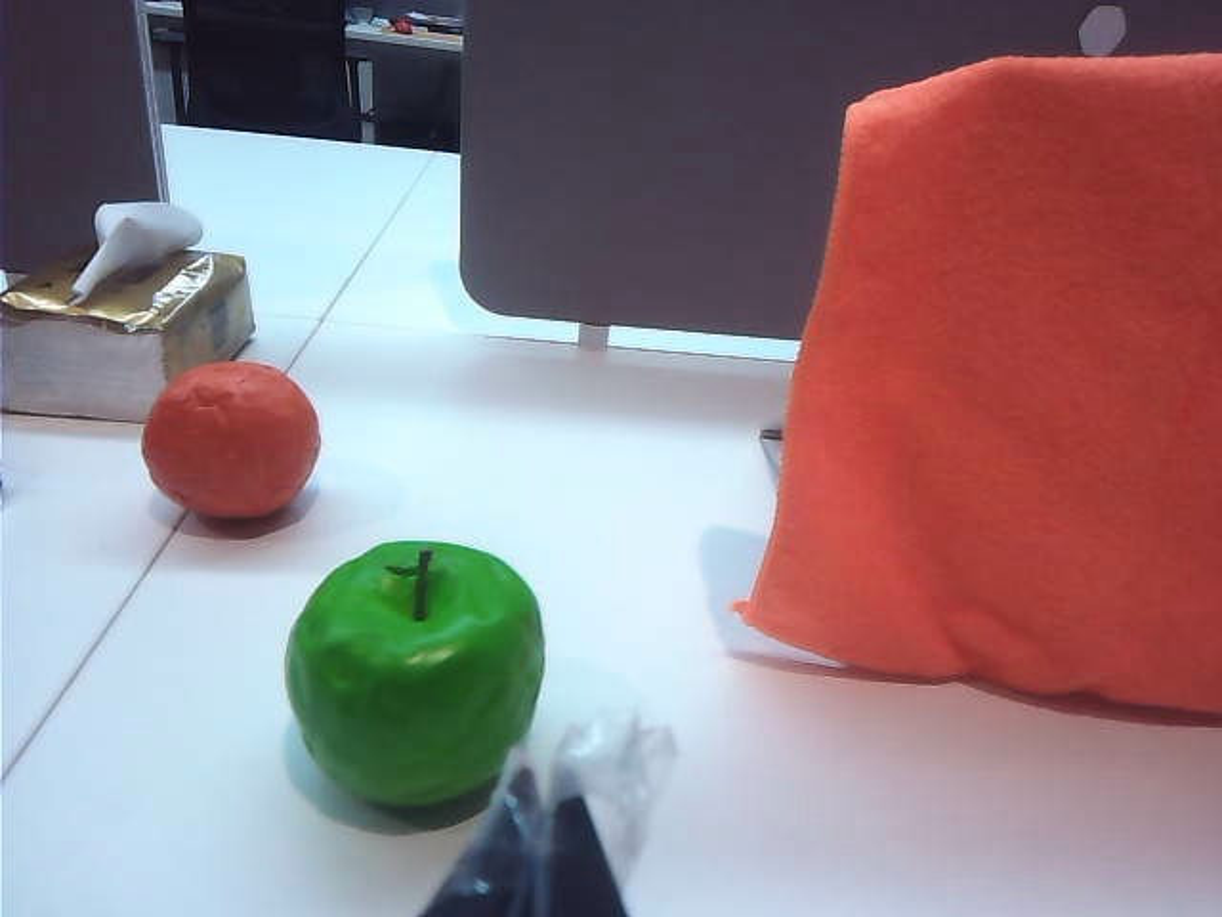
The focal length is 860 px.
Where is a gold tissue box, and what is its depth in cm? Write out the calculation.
Position in the image: (126, 325)
Endpoints: (122, 278), (131, 421)
Span in pixels = √((131 - 122)² + (421 - 278)²) = 143 px
Real span ≈ 8.3 cm
Distance from the camera = focal length × real span / span in pixels = 860 × 8.3 / 143 = 49.9 cm
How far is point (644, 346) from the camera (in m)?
0.678
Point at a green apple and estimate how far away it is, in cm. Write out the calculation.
Position in the image: (415, 671)
Endpoints: (415, 541), (415, 807)
Span in pixels = 807 - 541 = 266 px
Real span ≈ 8.2 cm
Distance from the camera = focal length × real span / span in pixels = 860 × 8.2 / 266 = 26.5 cm
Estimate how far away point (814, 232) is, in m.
0.622
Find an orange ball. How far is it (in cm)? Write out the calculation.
Position in the image: (230, 438)
Endpoints: (231, 362), (231, 520)
Span in pixels = 520 - 362 = 158 px
Real span ≈ 7.1 cm
Distance from the camera = focal length × real span / span in pixels = 860 × 7.1 / 158 = 38.6 cm
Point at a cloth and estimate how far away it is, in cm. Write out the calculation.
Position in the image: (1011, 383)
Endpoints: (965, 67), (965, 679)
Span in pixels = 679 - 67 = 612 px
Real span ≈ 23.5 cm
Distance from the camera = focal length × real span / span in pixels = 860 × 23.5 / 612 = 33.0 cm
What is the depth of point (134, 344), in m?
0.461
